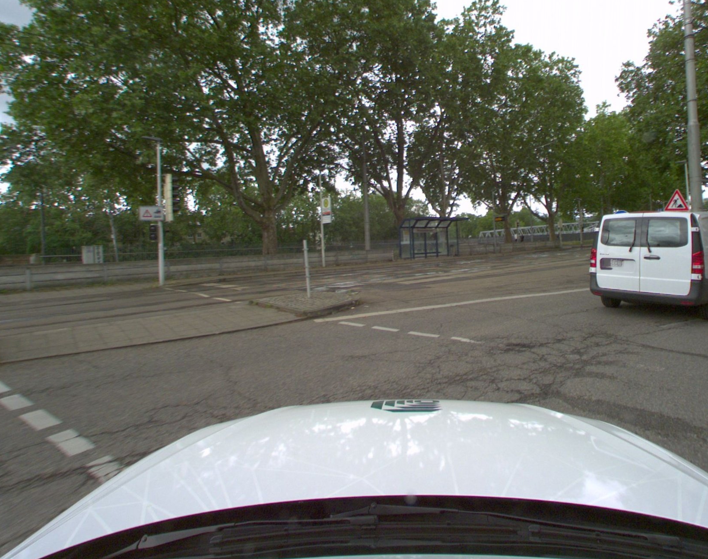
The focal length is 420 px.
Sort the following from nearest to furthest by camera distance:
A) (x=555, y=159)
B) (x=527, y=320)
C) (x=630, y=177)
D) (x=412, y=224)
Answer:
(x=527, y=320), (x=412, y=224), (x=555, y=159), (x=630, y=177)

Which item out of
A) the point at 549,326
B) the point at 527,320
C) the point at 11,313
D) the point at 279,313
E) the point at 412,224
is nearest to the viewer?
the point at 549,326

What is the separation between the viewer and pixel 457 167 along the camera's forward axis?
40022 mm

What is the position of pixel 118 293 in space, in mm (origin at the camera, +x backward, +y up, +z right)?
(-13261, -348, -6809)

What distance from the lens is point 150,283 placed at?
53.7ft

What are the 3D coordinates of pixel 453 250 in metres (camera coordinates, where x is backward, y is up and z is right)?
(-29.59, 2.11, 7.30)

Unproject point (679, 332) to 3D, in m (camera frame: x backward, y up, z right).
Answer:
(-5.78, -0.79, 4.82)

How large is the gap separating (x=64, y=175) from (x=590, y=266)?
22088mm

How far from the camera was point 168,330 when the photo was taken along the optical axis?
700cm

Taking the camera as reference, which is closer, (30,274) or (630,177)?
(30,274)

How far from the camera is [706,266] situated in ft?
20.1

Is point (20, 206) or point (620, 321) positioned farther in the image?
point (20, 206)

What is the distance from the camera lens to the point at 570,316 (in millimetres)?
7042

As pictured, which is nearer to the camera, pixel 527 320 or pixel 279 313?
pixel 527 320

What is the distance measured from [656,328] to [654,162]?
2743 centimetres

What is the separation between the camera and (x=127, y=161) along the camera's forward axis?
1090 inches

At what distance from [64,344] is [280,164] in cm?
2548

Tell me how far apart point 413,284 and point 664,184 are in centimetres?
7776

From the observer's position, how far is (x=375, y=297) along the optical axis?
31.8 feet

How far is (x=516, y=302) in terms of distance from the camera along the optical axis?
27.7 ft

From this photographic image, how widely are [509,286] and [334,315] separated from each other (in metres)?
5.39

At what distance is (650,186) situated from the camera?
62089 mm

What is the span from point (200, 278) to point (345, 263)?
814 cm
